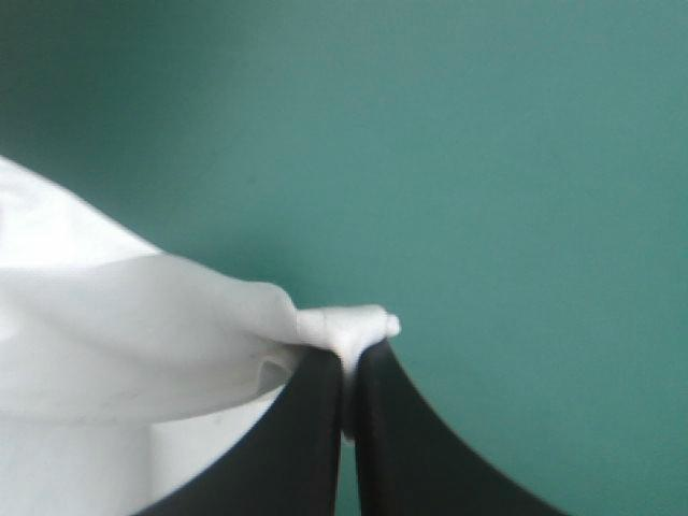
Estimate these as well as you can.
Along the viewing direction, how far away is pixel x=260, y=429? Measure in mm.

Its depth is about 80 mm.

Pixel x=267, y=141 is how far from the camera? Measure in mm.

About 267 mm from the camera.

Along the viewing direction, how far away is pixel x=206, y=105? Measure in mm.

About 264 mm.

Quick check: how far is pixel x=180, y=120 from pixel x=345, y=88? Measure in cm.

I get 8.5 cm.

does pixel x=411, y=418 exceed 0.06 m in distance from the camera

Yes.

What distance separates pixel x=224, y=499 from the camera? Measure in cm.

Maybe 6.1 cm.

